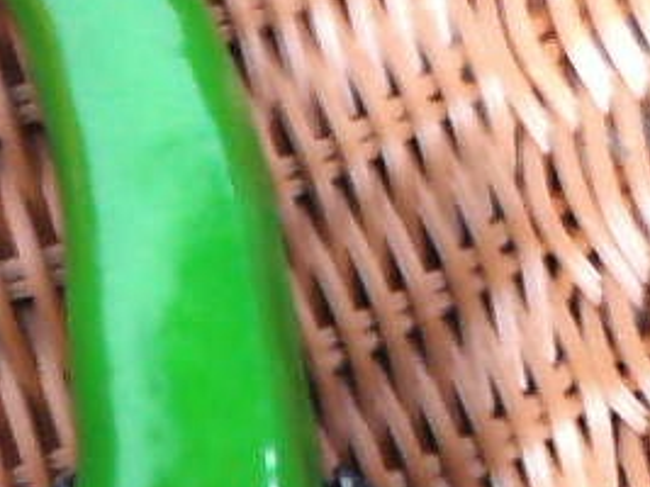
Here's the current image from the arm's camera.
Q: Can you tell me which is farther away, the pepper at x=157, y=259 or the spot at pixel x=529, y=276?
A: The spot at pixel x=529, y=276.
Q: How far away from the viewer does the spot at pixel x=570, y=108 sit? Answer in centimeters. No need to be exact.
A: 14 cm.
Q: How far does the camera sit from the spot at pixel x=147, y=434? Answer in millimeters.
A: 100 mm.
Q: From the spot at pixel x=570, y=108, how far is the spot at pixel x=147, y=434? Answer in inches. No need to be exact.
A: 3 in.
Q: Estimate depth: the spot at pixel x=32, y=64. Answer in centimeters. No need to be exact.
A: 11 cm.
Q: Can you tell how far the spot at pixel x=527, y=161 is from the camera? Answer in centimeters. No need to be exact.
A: 14 cm.
